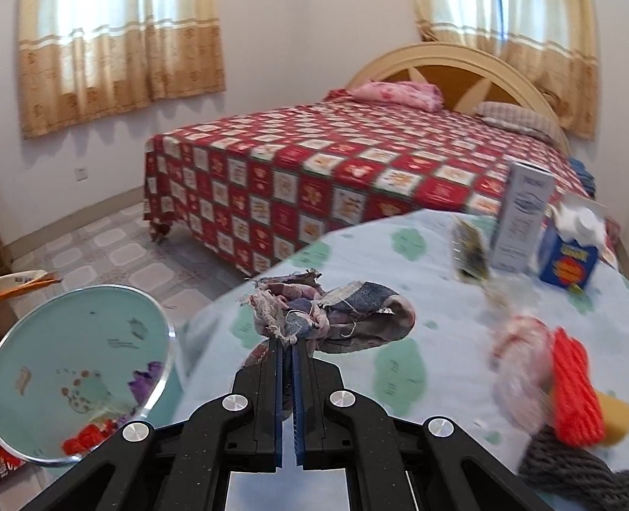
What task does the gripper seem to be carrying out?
Clearing a cloth scrap off the table

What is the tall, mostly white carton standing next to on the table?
It is standing next to a blue and white carton.

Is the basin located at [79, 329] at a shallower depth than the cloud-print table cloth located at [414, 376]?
Nope

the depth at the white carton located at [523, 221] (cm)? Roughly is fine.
31 cm

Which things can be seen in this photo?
There is a bed with pillows, curtains, a table with cartons and bundles of yarn-like material, a round bin, and a gripper holding a cloth scrap.

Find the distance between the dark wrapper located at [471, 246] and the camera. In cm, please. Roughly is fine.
36 cm

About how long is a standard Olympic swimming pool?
50 metres

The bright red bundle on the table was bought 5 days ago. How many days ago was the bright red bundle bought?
The bright red bundle was bought 5 days ago.

